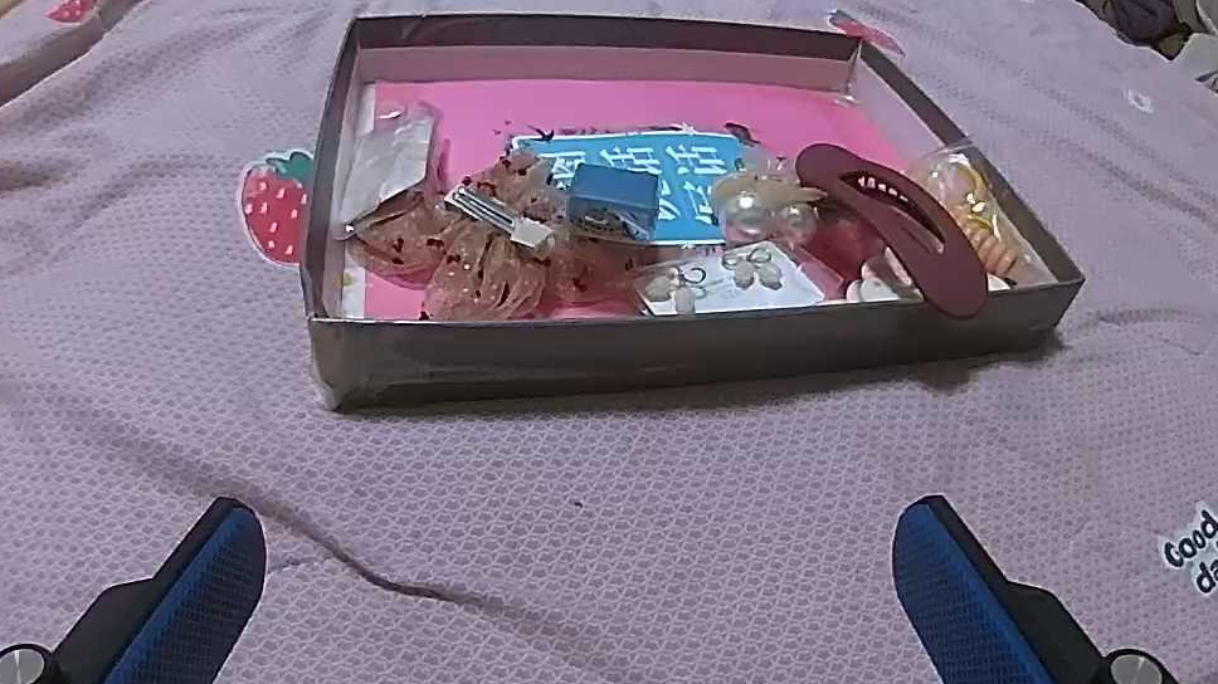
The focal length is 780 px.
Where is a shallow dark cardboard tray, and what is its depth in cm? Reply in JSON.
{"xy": [369, 361], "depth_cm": 23.2}
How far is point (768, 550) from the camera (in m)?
0.222
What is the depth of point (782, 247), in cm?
30.8
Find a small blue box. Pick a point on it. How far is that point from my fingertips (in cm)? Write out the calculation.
Where the fingertips would meet: at (572, 499), depth ≈ 13.1 cm
Small blue box: at (613, 201), depth ≈ 26.8 cm
Ahead = object depth - fingertip depth = 26.8 - 13.1 = 13.7 cm
Right of the fingertips ≈ 1.4 cm
Down from the fingertips ≈ -6.8 cm
Total distance = √(ahead² + right² + down²) = √(13.7² + 1.4² + (-6.8)²) = 15.4 cm
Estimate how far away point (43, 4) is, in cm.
43.4
